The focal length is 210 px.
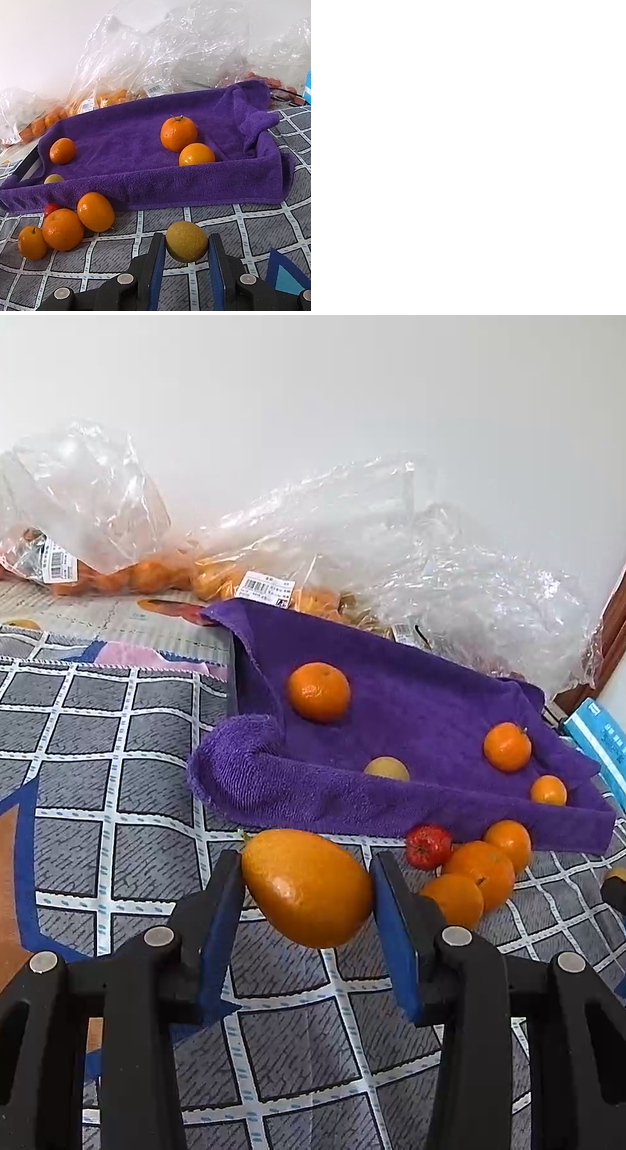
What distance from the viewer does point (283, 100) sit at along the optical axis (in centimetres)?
30.1

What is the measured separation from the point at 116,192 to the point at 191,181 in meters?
0.065

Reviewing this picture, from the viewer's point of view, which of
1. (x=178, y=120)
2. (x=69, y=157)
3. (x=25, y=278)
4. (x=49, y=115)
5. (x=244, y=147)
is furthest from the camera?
(x=49, y=115)

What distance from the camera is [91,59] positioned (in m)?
0.417

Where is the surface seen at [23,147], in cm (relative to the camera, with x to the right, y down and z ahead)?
(-32.1, -3.1, 43.5)

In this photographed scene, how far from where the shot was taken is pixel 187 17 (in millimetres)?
247

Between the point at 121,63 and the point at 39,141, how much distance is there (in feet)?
0.763

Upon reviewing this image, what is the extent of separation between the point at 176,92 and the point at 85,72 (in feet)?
0.727

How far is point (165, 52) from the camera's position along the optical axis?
13.89 inches

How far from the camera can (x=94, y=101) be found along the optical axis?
425mm

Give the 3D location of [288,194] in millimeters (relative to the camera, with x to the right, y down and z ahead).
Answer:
(115, 31, 153)

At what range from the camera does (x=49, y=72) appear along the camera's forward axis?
0.502m

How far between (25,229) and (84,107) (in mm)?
335

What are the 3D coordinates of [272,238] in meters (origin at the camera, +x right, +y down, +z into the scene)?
(0.084, 0.058, 0.126)

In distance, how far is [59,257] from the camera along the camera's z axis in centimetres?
15.8

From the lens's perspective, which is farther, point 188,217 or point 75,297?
point 188,217

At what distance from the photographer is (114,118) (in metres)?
0.356

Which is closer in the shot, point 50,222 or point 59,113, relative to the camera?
point 50,222

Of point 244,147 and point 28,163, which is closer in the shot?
point 244,147

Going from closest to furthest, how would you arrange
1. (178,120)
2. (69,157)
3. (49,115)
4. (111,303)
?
(111,303), (178,120), (69,157), (49,115)

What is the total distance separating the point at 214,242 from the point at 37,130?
49.7cm

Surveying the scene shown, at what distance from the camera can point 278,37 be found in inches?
15.04

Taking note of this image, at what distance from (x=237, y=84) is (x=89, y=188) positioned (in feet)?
0.913
